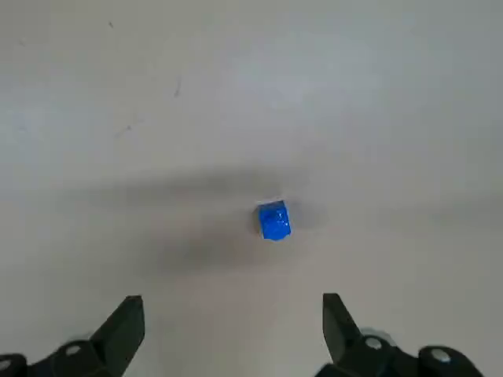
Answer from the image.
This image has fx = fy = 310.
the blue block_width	3 cm
